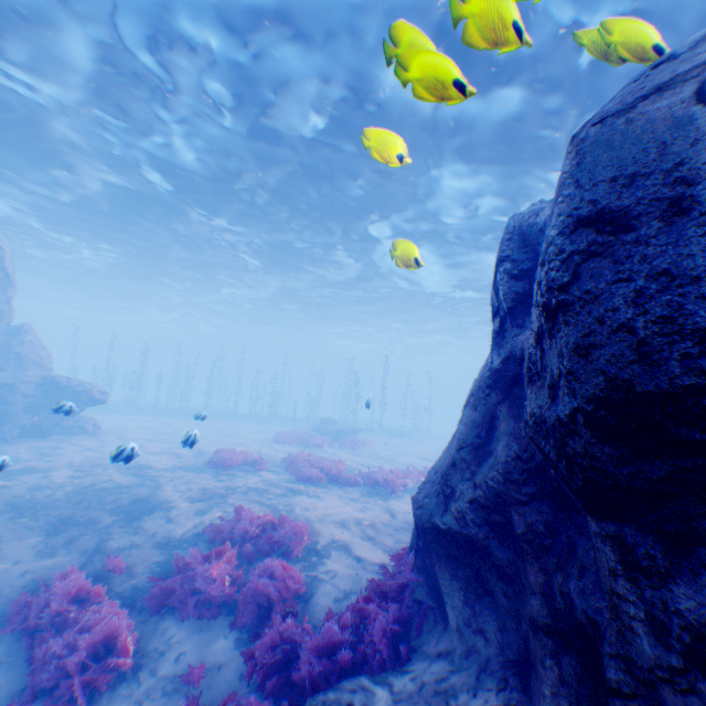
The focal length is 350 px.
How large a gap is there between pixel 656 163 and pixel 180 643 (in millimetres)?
8608

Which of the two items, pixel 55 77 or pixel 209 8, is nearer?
pixel 209 8

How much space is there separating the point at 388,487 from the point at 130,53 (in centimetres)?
1636

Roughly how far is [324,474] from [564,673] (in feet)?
41.1

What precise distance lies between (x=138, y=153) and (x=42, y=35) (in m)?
4.93

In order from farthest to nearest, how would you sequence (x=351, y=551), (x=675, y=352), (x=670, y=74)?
(x=351, y=551)
(x=670, y=74)
(x=675, y=352)

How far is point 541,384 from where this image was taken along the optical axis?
3.03 m

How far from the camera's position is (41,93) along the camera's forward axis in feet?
39.8

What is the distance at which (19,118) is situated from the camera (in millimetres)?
13477

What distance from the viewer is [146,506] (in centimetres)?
991

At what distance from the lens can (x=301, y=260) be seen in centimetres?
2522

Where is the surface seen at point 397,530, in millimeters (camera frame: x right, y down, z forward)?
(1180, 4675, 9320)

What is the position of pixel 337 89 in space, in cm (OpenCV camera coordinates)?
(-49, -813, 1091)

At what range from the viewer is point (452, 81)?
8.46 ft

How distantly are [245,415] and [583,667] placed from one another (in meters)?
40.8

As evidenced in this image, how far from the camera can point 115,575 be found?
7.29m

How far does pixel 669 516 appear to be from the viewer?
2078mm

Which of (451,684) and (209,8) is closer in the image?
(451,684)

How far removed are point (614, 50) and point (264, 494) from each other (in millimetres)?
12185

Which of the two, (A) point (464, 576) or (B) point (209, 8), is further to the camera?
(B) point (209, 8)

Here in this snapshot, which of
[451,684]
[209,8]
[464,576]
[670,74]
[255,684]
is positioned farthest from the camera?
[209,8]

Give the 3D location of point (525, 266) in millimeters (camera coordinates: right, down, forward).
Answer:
(2226, -1116, 4551)

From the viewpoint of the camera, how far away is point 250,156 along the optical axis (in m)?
14.4
